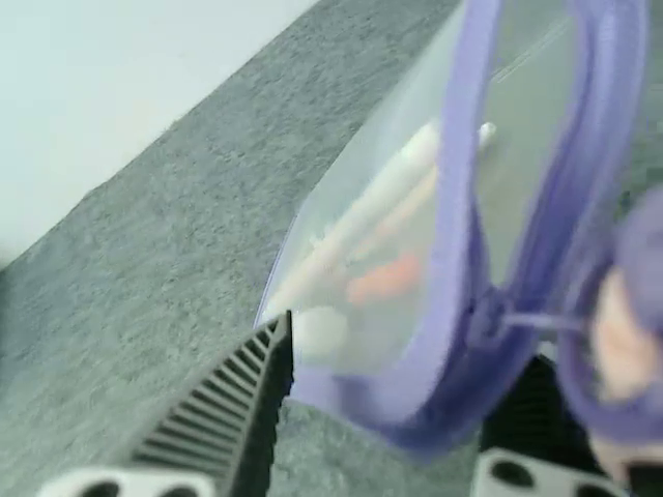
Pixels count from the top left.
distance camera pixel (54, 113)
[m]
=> 0.399 m
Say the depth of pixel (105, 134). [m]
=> 0.428 m
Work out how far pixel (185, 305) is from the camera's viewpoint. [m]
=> 0.325 m
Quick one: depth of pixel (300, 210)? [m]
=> 0.321 m
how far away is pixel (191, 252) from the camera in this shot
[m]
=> 0.349 m
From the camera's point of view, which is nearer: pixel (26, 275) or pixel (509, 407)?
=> pixel (509, 407)
